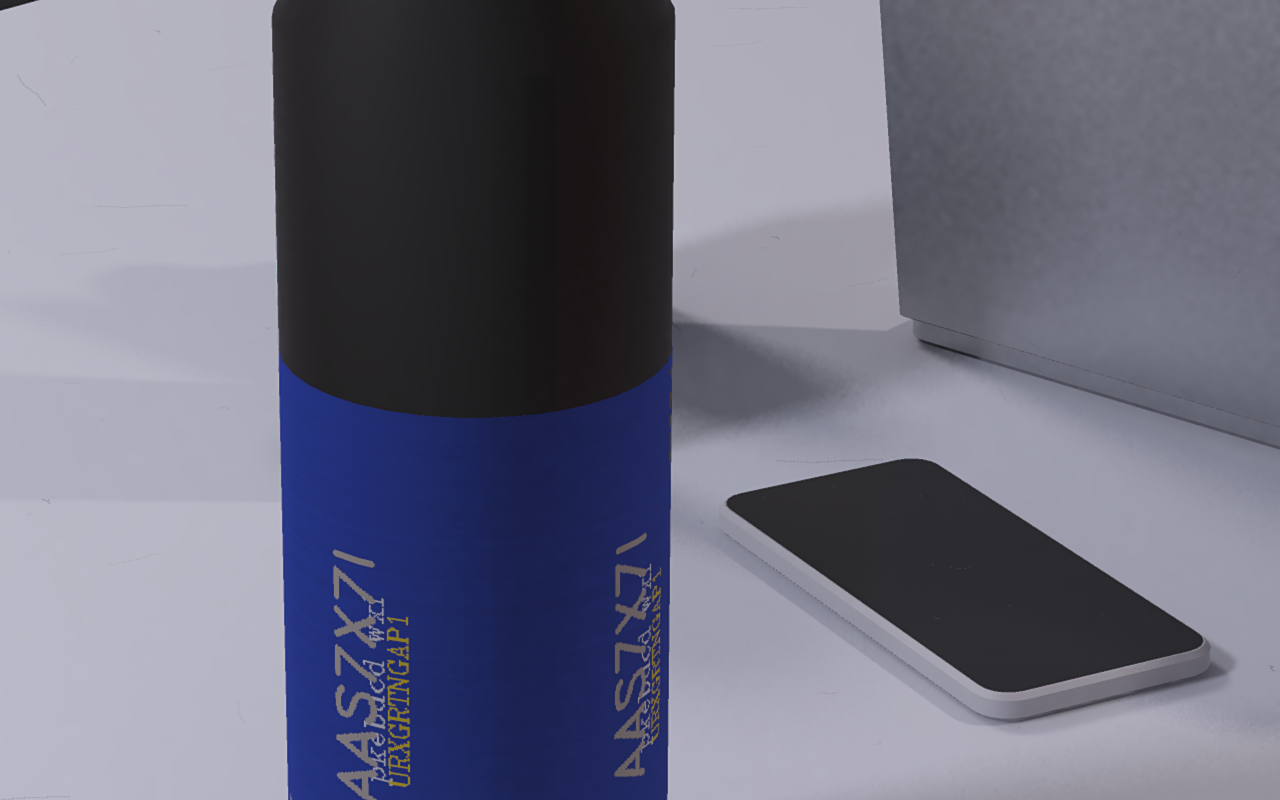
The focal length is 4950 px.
the phone at (964, 589)–pixel (186, 736) distance: 22 cm
point-to-point distance pixel (597, 762)–pixel (560, 299): 11 cm
pixel (1119, 5)–pixel (547, 463) distance: 40 cm
the phone at (964, 589) camera depth: 134 cm
farther from viewpoint pixel (1119, 5) vs pixel (547, 463): Pixel (1119, 5)
pixel (1249, 379) z-depth: 145 cm
